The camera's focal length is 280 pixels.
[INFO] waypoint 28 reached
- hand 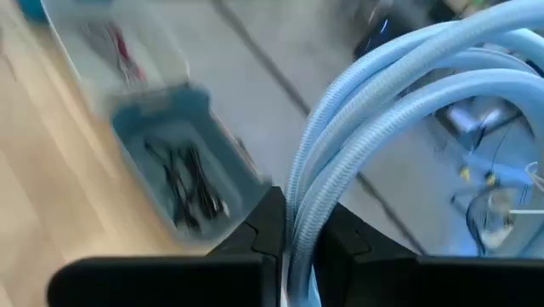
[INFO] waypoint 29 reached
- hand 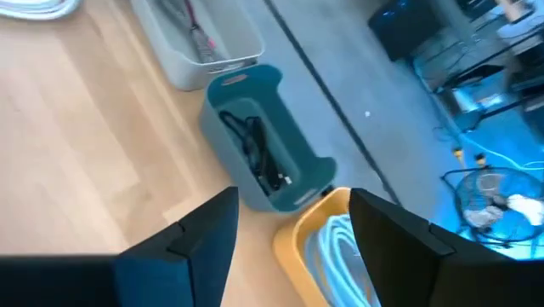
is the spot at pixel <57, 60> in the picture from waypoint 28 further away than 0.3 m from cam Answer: Yes
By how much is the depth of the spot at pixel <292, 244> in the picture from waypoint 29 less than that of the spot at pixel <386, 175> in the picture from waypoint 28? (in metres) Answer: 1.65
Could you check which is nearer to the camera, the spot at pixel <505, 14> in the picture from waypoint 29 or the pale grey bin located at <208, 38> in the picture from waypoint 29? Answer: pale grey bin located at <208, 38> in the picture from waypoint 29
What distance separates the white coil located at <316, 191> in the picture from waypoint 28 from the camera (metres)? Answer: 0.08
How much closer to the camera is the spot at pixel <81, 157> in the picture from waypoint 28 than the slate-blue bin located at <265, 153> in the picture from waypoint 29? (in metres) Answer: 0.08
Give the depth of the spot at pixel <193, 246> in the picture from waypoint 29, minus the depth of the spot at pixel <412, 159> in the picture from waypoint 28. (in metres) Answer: -2.18
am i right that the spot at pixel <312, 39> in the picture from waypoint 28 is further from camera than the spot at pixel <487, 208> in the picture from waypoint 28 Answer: Yes
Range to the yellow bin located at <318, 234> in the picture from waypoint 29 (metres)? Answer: 0.35
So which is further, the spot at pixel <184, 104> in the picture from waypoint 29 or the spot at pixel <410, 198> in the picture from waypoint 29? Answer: spot at pixel <410, 198> in the picture from waypoint 29
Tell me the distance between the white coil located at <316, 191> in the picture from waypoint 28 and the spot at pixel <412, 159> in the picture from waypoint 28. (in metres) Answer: 2.44
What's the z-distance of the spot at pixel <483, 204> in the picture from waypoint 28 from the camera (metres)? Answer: 2.02
